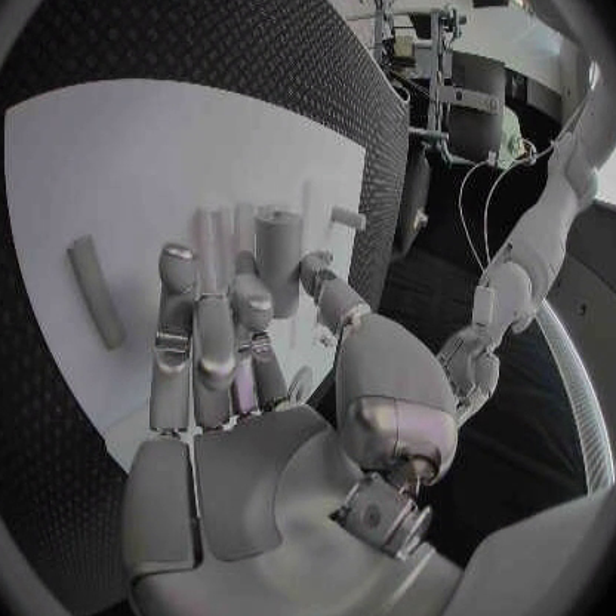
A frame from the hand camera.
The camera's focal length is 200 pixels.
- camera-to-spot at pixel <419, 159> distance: 1020 mm.
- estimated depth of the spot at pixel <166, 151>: 80 mm.
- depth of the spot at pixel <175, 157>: 86 mm.
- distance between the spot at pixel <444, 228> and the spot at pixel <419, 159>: 1532 mm.
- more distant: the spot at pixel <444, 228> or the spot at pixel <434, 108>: The spot at pixel <444, 228>.
